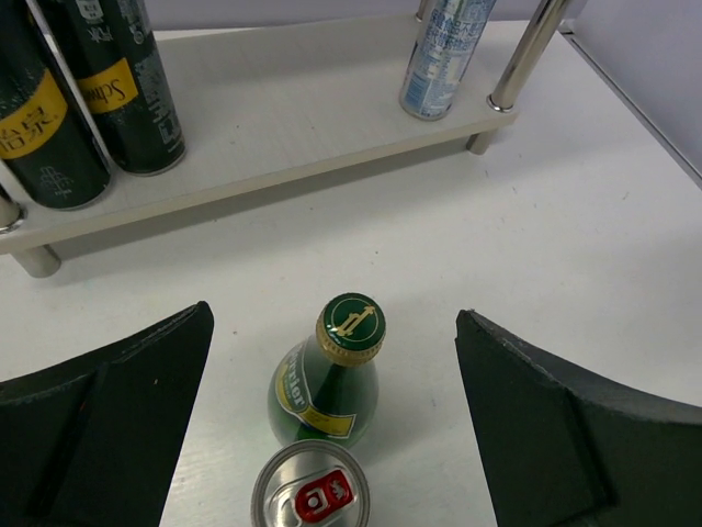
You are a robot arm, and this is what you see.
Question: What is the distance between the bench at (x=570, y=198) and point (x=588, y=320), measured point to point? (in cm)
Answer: 15.8 centimeters.

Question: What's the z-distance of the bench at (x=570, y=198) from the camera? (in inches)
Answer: 19.6 inches.

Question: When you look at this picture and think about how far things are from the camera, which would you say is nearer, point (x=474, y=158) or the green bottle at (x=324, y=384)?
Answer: The green bottle at (x=324, y=384).

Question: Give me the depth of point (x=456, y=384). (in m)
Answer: 0.359 meters.

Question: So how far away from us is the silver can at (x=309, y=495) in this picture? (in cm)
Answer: 18.2 centimeters.

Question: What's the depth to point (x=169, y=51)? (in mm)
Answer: 413 millimeters.

